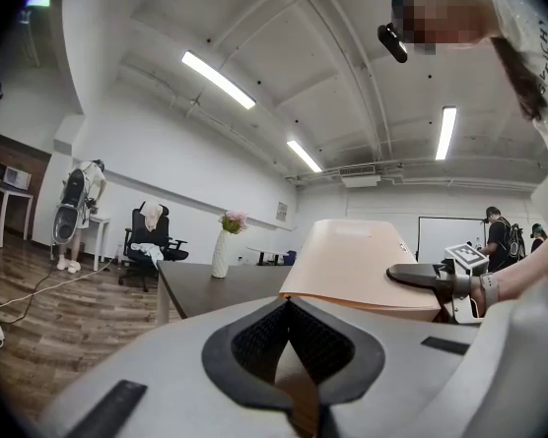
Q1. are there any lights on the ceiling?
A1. yes, there are a few long bright lights up there.

Q2. How far is the folder seen at <361, 259> from where the picture was taken? Answer in a sentence.
A2. Along the camera's viewing axis, the folder seen at <361, 259> is 0.8 feet out.

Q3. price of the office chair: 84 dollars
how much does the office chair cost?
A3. 84 dollars

Q4. Need to know the nearer one: pixel <367, 119> or pixel <299, 281>. Answer in a sentence.
A4. Looking at pixel <367, 119> and pixel <299, 281>, what sits nearer the lens is pixel <299, 281>.

Q5. depth from camera for pixel <233, 153>
Answer in a sentence.
A5. Pixel <233, 153> is at a depth of 11.4 feet.

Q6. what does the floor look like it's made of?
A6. it looks like wood planks.

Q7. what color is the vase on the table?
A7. white

